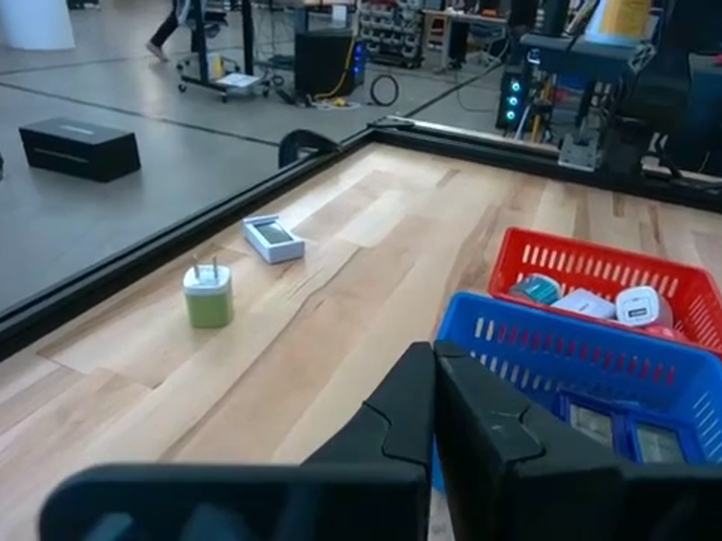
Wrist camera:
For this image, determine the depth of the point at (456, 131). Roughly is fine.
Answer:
0.78 meters
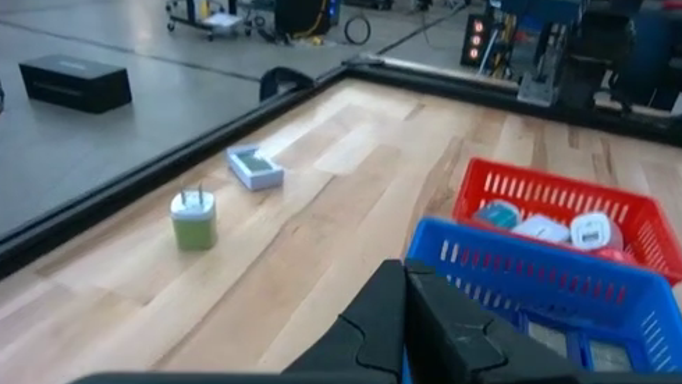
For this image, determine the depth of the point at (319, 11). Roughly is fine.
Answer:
4.35 meters
